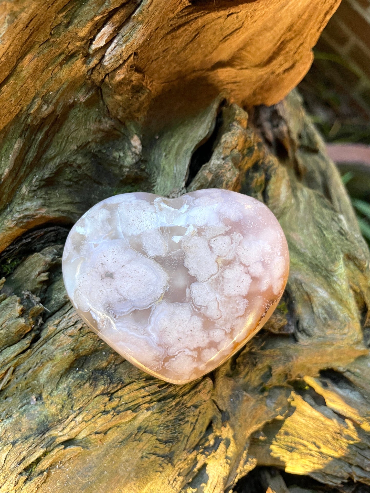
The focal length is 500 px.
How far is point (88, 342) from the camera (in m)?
0.160
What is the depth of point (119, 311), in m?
0.152
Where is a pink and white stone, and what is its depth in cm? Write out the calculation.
Location: (177, 276)
Edges: (64, 282), (287, 270)
Span in the image = √((287 − 64)² + (282 − 270)²) = 223 px
Real span ≈ 7.0 cm
Depth = focal length × real span / span in the image = 500 × 7.0 / 223 = 15.7 cm
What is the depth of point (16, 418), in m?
0.153
